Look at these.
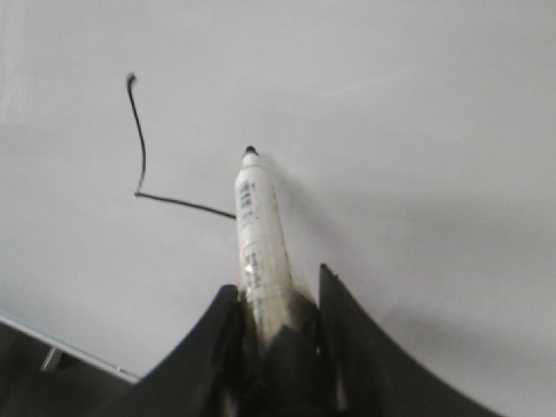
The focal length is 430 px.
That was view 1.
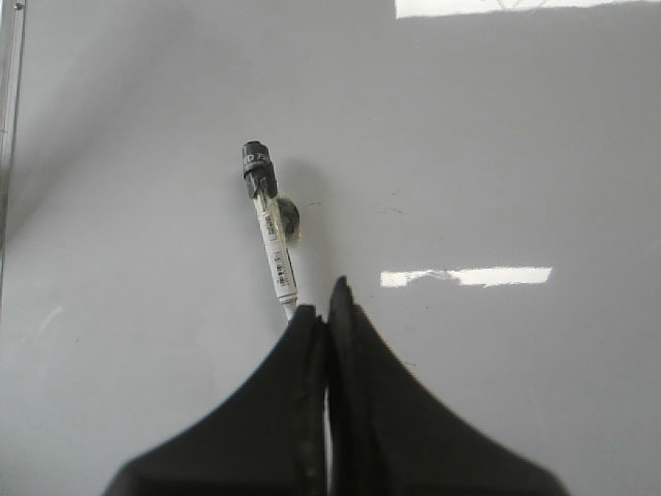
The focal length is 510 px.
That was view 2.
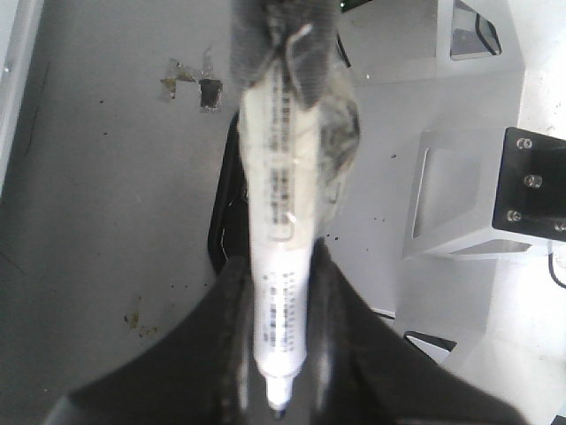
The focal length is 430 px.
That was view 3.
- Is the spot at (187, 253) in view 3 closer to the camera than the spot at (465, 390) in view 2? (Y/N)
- N
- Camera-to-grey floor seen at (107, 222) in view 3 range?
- Around 0.96 m
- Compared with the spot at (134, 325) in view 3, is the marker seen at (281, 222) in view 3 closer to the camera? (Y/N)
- Y
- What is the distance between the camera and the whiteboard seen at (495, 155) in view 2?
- Around 0.38 m
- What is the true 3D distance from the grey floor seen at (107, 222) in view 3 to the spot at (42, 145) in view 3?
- Around 0.21 m
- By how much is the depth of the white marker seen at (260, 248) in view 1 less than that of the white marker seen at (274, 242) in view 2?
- 0.22 m
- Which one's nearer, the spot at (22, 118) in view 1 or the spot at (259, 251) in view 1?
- The spot at (259, 251) in view 1
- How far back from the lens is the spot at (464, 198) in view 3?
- Around 0.44 m
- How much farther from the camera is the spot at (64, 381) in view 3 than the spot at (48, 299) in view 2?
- 0.57 m
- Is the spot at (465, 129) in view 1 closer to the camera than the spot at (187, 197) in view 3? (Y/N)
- Y
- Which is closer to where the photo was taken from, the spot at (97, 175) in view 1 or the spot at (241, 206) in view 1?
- The spot at (241, 206) in view 1
